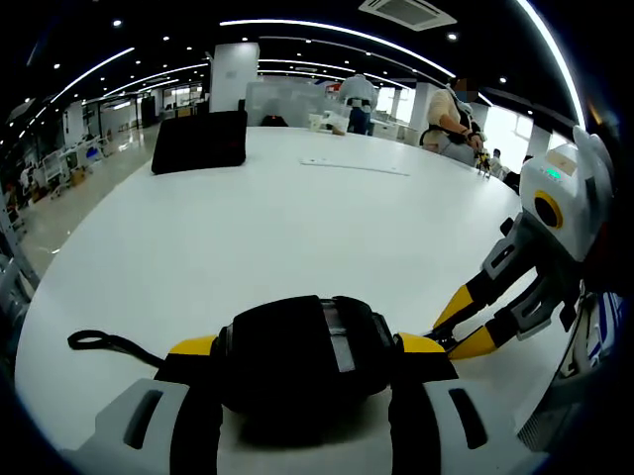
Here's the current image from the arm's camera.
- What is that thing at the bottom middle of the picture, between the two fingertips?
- It's a rounded black object, like a small case or pouch, with a grey band across it and a cord loop.
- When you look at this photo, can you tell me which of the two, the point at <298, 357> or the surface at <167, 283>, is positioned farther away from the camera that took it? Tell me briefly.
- The surface at <167, 283>, by depth.
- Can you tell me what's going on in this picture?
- A gripper holds a dark rounded object over a white table while another gripper reaches in from the right, in a large office-like room with people in the background.
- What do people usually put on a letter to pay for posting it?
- A postage stamp
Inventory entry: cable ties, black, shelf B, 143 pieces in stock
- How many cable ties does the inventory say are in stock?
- 143 pieces
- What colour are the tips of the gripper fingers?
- Yellow
